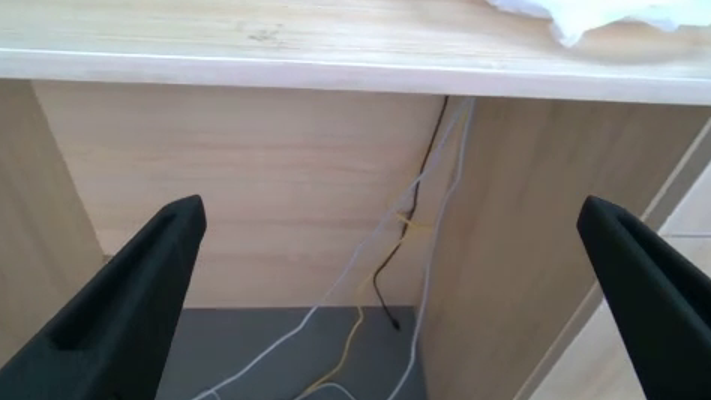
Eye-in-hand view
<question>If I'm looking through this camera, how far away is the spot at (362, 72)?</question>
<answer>324 mm</answer>
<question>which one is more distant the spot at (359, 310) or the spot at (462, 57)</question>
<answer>the spot at (359, 310)</answer>
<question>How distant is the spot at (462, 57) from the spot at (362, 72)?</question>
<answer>71 mm</answer>
